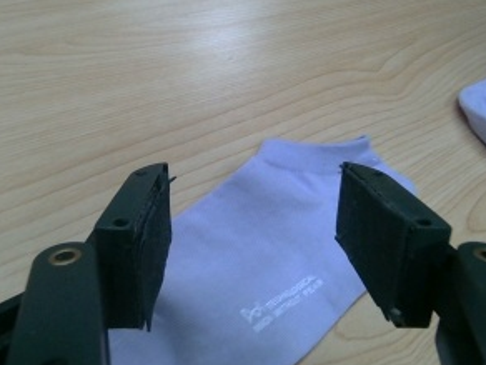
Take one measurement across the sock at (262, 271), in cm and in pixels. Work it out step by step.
Actual size: about 8.2 cm
Endpoints: (190, 206), (326, 329)
Apparent size = sqrt((326 - 190)^2 + (329 - 206)^2) = 183 px
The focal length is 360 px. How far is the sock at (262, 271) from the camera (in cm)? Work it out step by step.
Depth = focal length * actual size / apparent size = 360 * 8.2 / 183 = 16.1 cm
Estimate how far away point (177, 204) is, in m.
0.182
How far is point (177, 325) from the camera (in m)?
0.145
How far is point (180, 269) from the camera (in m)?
0.163
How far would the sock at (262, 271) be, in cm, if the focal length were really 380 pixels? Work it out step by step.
Depth = focal length * actual size / apparent size = 380 * 8.2 / 183 = 17.0 cm
